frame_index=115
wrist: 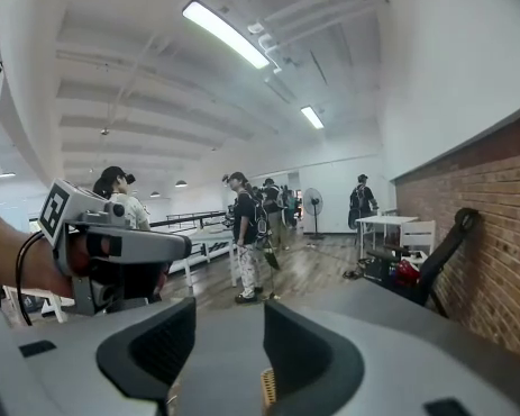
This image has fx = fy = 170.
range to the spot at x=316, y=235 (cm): 511
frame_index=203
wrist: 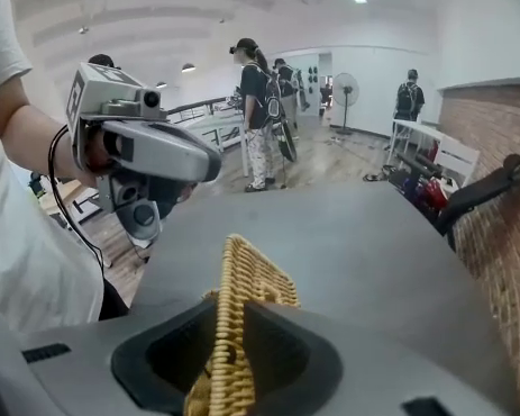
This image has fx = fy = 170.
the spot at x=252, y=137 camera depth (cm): 162
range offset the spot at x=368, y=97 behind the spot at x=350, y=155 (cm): 66
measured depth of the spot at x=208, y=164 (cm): 10
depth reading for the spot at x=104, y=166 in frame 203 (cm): 13
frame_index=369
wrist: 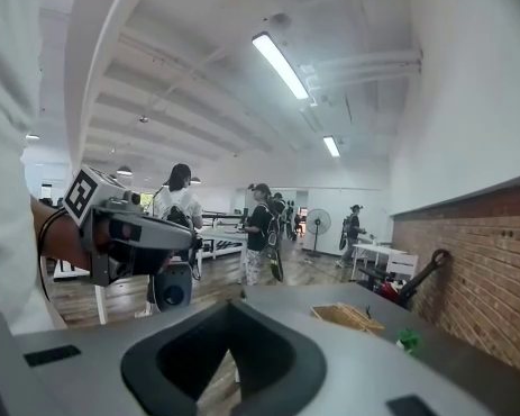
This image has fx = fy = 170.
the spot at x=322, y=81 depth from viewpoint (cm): 179
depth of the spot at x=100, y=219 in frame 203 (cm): 180
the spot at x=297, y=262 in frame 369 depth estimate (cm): 427
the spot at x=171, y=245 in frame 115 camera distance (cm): 13
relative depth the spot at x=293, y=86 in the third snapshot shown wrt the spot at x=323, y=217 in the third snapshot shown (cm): -326
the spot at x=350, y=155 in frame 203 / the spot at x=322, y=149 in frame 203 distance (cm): 52
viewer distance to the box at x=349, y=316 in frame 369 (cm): 55
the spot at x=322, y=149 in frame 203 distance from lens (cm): 312
